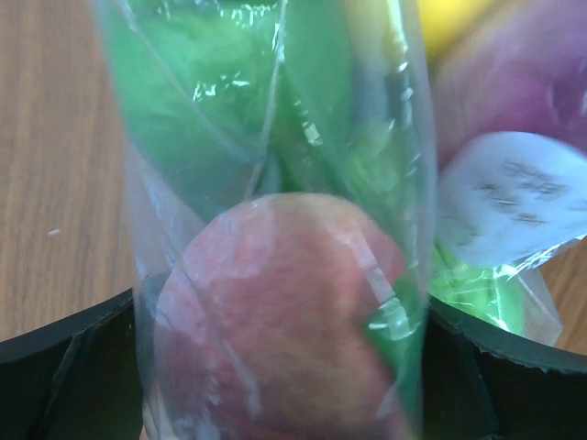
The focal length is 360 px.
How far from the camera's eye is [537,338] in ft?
0.611

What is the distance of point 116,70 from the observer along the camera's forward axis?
0.152 metres

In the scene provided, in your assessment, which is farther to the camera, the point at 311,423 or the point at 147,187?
the point at 147,187

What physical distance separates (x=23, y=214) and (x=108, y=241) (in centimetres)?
4.3

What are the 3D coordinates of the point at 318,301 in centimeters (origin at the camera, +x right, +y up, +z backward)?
(0.5, -1.9, -8.5)

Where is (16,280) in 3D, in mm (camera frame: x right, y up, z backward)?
(-147, -30, -184)

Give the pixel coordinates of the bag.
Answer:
(275, 137)

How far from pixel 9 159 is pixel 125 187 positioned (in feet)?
0.180

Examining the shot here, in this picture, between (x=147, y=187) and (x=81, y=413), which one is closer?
(x=81, y=413)

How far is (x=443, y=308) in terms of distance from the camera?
104 millimetres

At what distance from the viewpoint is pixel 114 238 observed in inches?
6.96

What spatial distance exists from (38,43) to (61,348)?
5.57 inches

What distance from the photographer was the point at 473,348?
3.03 inches

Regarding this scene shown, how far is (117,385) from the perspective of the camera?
0.326 ft

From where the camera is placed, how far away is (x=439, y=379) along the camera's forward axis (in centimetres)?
9.3

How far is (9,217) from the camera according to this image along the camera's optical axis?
6.86 inches

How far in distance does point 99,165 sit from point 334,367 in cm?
14.5

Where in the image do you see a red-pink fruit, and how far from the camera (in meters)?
[284, 312], 0.085 meters
